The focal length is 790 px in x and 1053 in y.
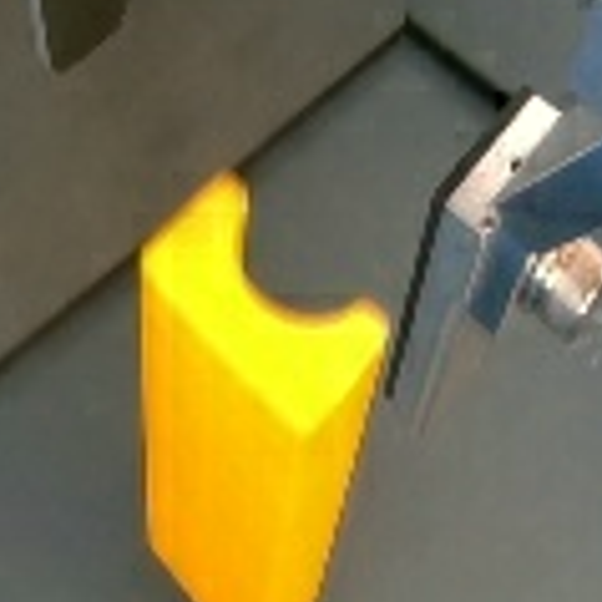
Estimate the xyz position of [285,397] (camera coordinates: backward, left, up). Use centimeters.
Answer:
(-15.5, 0.3, -1.4)

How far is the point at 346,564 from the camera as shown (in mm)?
249

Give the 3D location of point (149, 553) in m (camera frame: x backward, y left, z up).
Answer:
(-0.241, 0.047, -0.059)

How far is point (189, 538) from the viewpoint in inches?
8.44

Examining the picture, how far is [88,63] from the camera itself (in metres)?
0.27

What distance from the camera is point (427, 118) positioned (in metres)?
0.35

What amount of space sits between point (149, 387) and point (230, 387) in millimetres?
36

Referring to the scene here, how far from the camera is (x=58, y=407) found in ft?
0.85

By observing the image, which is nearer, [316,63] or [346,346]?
[346,346]

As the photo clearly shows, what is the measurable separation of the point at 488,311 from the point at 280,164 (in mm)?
209

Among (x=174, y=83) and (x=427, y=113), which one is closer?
(x=174, y=83)

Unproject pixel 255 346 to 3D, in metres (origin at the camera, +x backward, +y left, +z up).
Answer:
(-0.160, 0.009, -0.007)

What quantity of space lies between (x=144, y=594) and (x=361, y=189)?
0.510 feet

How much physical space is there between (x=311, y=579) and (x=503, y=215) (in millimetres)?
122

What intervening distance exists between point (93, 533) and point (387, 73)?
0.683 ft

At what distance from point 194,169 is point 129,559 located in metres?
0.12

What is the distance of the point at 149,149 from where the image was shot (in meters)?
0.29

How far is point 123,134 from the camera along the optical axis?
0.929 ft

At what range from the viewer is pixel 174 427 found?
189 mm

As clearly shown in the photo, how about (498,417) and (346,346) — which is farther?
(498,417)

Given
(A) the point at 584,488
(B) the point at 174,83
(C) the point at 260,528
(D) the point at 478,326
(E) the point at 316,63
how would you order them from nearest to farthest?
1. (D) the point at 478,326
2. (C) the point at 260,528
3. (A) the point at 584,488
4. (B) the point at 174,83
5. (E) the point at 316,63

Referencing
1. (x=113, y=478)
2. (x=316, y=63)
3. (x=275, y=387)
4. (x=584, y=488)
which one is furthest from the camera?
(x=316, y=63)

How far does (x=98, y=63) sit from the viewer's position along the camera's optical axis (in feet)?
0.91
